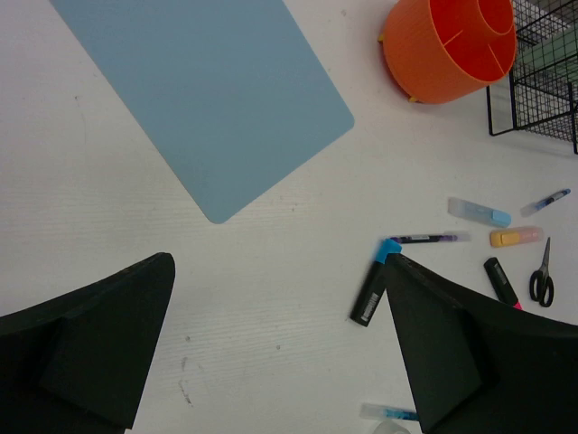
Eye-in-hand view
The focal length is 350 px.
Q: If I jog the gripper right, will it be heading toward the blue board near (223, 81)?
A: no
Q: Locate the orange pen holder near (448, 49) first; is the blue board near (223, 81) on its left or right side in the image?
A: left
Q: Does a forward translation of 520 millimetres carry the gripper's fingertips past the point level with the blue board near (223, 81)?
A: yes
